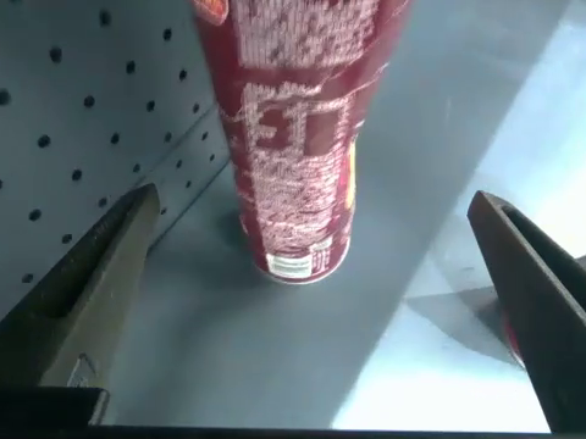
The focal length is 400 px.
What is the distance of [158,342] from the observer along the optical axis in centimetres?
23.6

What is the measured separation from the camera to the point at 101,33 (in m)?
0.157

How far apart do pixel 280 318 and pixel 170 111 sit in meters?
0.135

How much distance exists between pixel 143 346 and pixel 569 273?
8.57 inches

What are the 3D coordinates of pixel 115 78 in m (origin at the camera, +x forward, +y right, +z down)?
(0.173, -0.078, -0.062)

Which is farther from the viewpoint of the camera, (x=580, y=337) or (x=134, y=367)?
(x=134, y=367)

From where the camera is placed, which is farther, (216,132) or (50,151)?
(216,132)

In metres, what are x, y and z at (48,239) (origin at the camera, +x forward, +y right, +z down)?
(0.185, -0.116, 0.010)

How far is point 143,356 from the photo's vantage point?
23.2cm

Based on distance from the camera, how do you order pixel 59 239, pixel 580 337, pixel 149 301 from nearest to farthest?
pixel 580 337 → pixel 59 239 → pixel 149 301

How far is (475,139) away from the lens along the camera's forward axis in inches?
12.15

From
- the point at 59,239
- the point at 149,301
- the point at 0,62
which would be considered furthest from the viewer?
the point at 149,301

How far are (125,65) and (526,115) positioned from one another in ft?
0.979

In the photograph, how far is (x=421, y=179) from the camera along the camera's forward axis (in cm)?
29.1

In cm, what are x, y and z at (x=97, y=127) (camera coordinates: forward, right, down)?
(17.8, -8.8, -4.2)

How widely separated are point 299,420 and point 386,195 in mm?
157

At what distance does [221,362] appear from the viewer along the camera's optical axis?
0.231m

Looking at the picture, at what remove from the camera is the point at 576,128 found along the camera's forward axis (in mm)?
314

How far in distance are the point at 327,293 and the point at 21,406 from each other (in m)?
0.201

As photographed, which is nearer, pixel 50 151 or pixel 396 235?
pixel 50 151

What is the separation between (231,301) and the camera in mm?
248

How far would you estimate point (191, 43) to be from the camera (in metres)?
0.201

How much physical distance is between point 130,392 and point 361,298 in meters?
0.147
